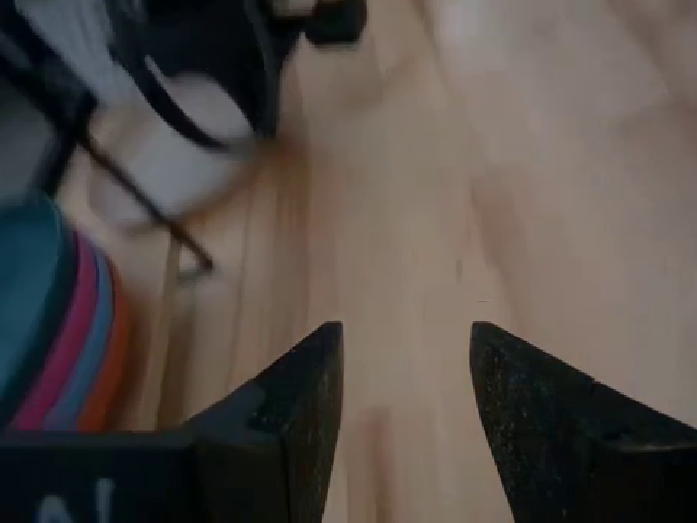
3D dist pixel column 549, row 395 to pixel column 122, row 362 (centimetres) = 21.5
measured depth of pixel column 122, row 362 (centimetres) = 23.1
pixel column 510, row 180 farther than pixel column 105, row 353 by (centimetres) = 7.5
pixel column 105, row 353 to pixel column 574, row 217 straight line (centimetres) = 25.5
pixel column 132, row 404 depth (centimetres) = 24.0
